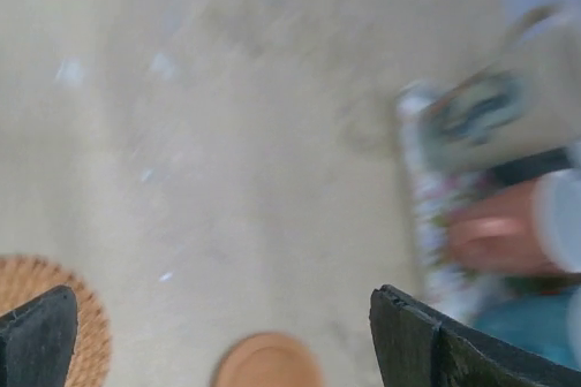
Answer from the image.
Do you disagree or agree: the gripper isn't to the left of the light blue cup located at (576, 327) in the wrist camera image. disagree
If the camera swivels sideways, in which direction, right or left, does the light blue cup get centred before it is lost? right
